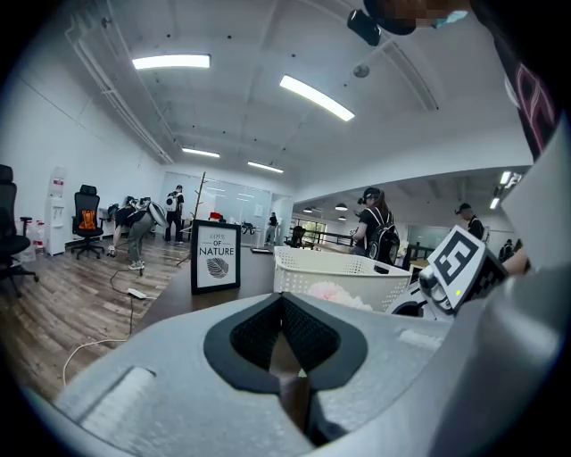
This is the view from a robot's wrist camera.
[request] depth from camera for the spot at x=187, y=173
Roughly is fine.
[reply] 430 cm
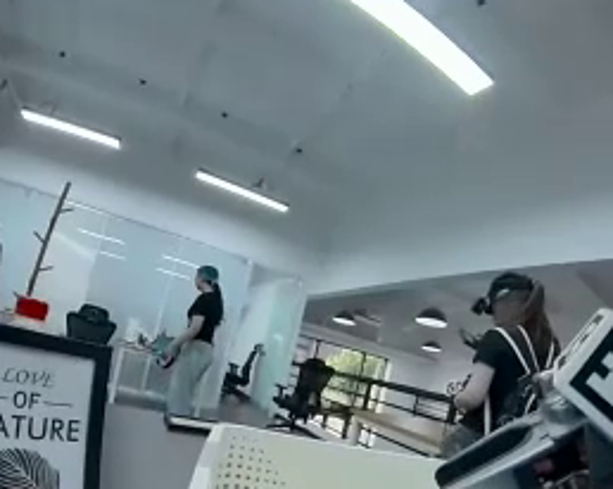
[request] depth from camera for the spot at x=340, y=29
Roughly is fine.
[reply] 310 cm
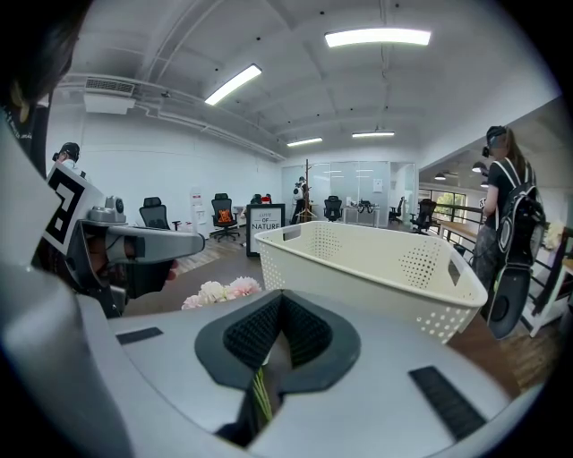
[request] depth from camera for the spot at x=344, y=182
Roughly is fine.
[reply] 464 cm
